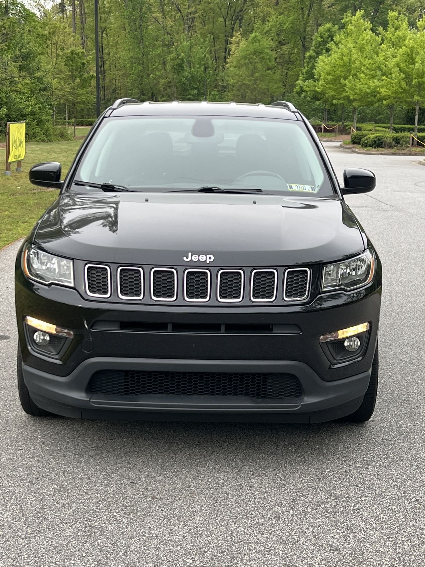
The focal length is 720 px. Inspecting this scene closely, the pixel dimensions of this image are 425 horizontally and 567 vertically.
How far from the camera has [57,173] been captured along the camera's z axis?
5.00 m

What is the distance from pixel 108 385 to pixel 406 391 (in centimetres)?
213

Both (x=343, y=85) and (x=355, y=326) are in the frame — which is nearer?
(x=355, y=326)

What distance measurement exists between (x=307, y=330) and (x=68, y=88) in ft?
144

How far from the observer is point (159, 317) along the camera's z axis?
10.7 ft

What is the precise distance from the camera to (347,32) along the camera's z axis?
185 feet

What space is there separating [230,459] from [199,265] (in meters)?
1.04

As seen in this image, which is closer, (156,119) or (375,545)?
(375,545)

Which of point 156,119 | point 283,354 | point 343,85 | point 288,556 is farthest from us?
point 343,85

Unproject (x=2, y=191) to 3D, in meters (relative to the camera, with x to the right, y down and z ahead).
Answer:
(-4.67, -2.04, 15.98)

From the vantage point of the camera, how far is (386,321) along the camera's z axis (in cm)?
629

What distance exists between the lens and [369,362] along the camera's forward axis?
11.9 ft

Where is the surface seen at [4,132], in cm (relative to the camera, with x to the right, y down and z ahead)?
(-1033, -752, 3579)

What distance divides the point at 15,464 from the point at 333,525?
1.57m

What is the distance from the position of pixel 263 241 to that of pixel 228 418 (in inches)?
33.8

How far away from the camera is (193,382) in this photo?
11.2 feet

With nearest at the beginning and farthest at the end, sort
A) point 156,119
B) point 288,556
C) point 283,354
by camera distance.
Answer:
point 288,556 → point 283,354 → point 156,119

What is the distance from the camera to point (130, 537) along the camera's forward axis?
2894 millimetres

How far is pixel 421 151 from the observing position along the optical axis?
1511 inches

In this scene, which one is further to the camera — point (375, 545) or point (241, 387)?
point (241, 387)

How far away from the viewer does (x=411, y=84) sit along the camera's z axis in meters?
41.5

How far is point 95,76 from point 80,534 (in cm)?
4901

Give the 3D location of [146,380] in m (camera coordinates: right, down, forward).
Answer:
(-0.31, 0.46, 3.41)
